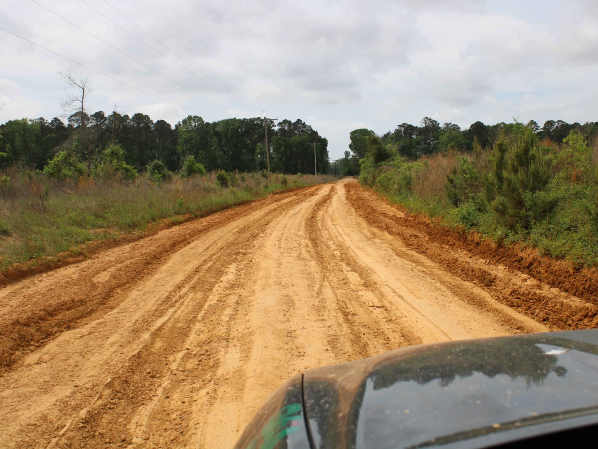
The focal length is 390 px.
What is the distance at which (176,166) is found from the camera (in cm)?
7495

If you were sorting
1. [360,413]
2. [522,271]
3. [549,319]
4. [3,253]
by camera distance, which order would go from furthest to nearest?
[3,253], [522,271], [549,319], [360,413]

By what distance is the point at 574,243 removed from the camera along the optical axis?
271 inches

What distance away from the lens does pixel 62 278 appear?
7649 mm

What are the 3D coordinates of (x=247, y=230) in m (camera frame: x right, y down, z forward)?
(-1.65, 0.18, 12.74)

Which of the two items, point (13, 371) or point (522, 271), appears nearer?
point (13, 371)

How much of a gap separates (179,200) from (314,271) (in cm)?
1154

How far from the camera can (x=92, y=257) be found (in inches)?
365

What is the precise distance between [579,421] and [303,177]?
66701 mm

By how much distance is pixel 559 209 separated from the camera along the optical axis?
8023mm

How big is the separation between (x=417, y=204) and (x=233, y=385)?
1280 cm

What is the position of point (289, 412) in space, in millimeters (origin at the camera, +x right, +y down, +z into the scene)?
(-37, 716, 1496)

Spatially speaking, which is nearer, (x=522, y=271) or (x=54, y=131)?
(x=522, y=271)

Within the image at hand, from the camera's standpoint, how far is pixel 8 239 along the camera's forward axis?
30.8 feet

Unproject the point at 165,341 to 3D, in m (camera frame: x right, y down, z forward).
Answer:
(-1.62, 1.43, 4.84)

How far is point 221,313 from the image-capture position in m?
5.69

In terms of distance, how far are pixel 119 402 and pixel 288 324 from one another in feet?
7.13

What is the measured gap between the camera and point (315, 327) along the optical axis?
5.04 m

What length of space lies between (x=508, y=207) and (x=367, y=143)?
1090 inches

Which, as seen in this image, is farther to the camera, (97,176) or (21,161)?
(21,161)

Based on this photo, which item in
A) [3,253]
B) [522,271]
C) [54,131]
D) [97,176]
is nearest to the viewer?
[522,271]

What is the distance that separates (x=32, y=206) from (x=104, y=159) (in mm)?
18188

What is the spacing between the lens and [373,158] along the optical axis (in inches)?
1323
